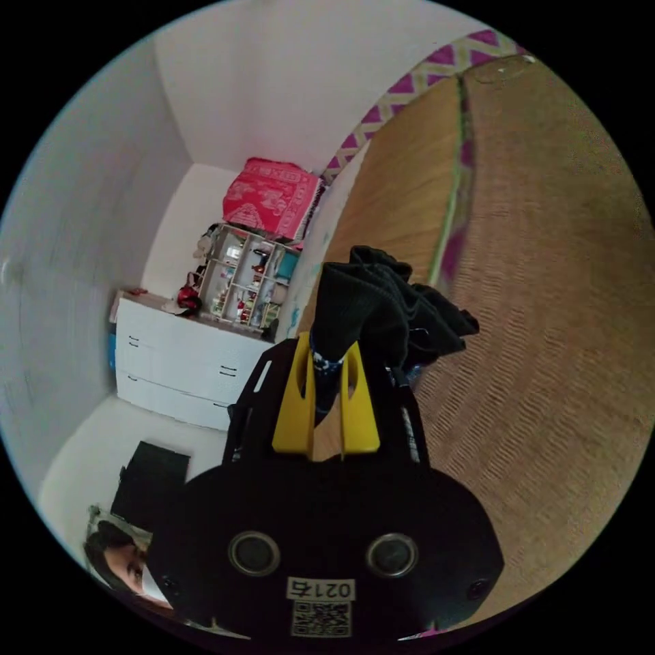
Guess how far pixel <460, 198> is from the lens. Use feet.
1.0 ft
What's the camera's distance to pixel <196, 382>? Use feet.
6.1 ft
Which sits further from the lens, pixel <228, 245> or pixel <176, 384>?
Pixel <228, 245>
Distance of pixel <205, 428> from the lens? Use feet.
6.5 ft
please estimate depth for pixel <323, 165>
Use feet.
5.1 ft
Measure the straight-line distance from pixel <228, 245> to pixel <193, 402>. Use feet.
6.5 ft
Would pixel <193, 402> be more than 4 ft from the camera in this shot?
Yes
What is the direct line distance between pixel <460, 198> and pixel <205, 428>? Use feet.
9.6 ft
